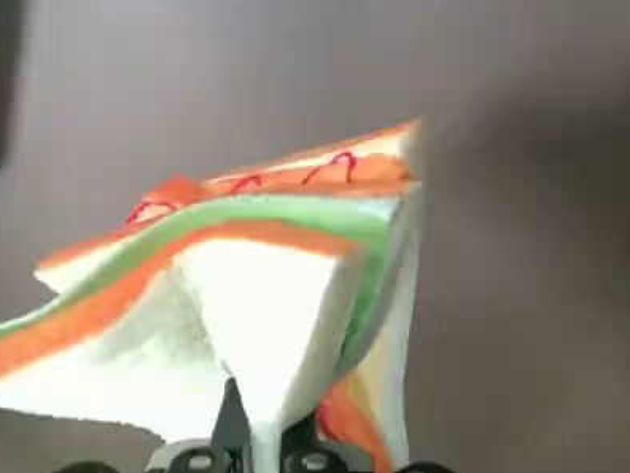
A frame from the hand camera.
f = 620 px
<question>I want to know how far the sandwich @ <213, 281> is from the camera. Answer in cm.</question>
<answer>~12.9 centimetres</answer>
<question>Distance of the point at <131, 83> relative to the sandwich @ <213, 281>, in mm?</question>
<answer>~225 millimetres</answer>
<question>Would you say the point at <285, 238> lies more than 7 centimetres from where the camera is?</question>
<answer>Yep</answer>
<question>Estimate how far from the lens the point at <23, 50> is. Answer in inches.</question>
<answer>~13.4 inches</answer>
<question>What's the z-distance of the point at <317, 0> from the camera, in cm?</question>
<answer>~25.2 centimetres</answer>
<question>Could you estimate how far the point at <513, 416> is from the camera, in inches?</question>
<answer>~13.0 inches</answer>
